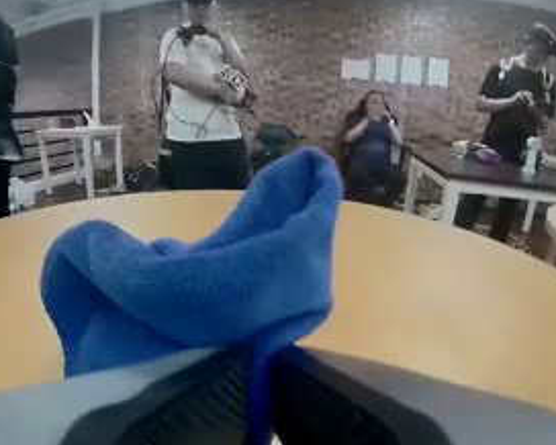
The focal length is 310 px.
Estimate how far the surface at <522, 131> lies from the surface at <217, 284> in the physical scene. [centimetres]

199.1 centimetres

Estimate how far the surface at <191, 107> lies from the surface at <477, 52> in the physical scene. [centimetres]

275.7 centimetres

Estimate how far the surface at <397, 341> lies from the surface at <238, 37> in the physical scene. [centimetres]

332.3 centimetres

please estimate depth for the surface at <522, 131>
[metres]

1.431 metres

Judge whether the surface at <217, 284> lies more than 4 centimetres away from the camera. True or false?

true

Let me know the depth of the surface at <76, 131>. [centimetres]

247.7 centimetres

